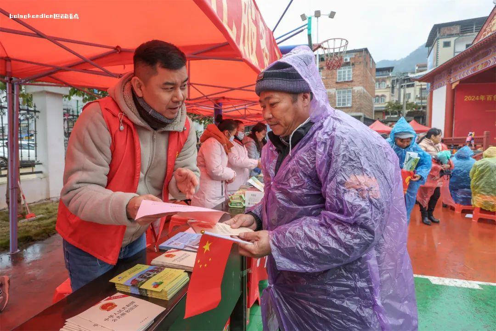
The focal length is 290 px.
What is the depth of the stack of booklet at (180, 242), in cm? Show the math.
Endpoints: (159, 244), (198, 246)
Actual size ≈ 25.4 cm
Size in the image = √((198 − 159)² + (246 − 244)²) = 39 px
Distance from the camera = focal length × actual size / size in the image = 290 × 25.4 / 39 = 188.9 cm
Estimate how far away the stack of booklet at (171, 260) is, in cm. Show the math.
Endpoints: (152, 260), (193, 267)
Actual size ≈ 23.2 cm
Size in the image = √((193 − 152)² + (267 − 260)²) = 42 px
Distance from the camera = focal length × actual size / size in the image = 290 × 23.2 / 42 = 160.2 cm
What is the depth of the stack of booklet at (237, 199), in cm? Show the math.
Endpoints: (239, 190), (239, 208)
Actual size ≈ 18.5 cm
Size in the image = 208 − 190 = 18 px
Distance from the camera = focal length × actual size / size in the image = 290 × 18.5 / 18 = 298.1 cm
